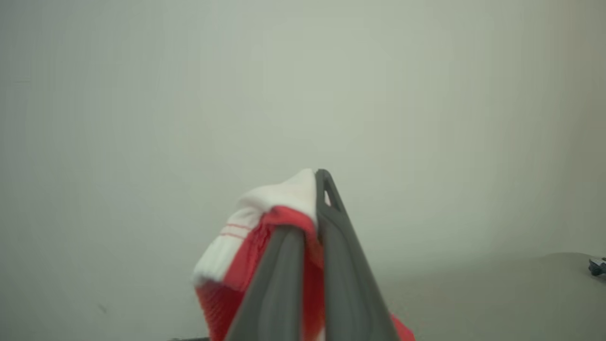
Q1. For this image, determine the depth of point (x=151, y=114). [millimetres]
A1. Estimated at 659 mm.

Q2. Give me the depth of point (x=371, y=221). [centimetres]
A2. Roughly 79.0 cm.

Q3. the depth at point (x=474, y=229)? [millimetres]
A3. Point (x=474, y=229) sits about 826 mm away.

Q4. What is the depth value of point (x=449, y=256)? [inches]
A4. That's 32.8 in.

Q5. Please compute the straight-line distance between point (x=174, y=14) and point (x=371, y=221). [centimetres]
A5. 83.8 cm

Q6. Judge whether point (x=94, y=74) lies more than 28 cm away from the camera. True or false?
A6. true

